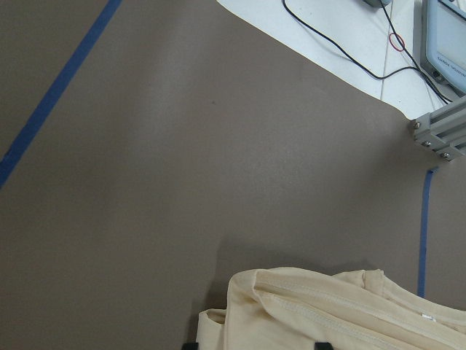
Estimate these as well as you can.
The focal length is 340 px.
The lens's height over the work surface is 26.9 centimetres.
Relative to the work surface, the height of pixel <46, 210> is 0.0 centimetres.
